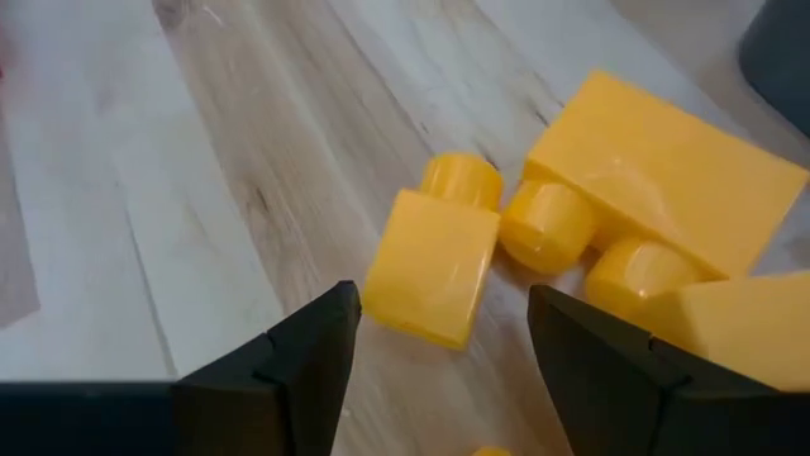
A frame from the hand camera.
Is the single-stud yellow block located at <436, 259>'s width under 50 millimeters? yes
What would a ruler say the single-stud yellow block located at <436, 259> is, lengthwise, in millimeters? about 57 millimeters
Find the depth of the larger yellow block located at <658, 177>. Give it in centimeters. about 11.5 centimeters
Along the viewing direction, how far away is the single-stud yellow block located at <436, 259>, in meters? about 0.113 meters
